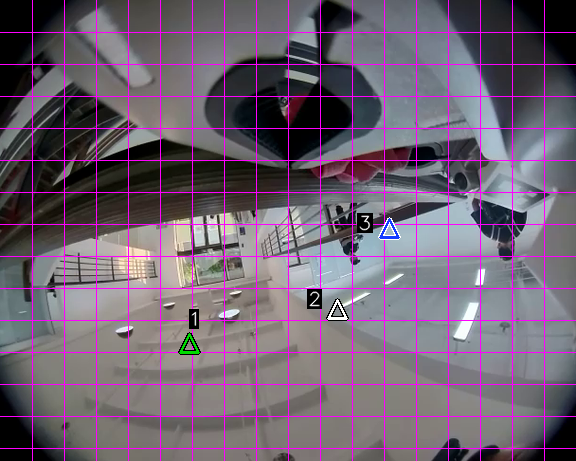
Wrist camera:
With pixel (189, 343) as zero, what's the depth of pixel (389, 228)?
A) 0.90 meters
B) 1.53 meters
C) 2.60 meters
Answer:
C
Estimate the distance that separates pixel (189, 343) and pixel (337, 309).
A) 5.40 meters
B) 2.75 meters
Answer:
A
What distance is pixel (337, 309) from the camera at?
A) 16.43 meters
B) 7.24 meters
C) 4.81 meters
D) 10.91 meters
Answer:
C
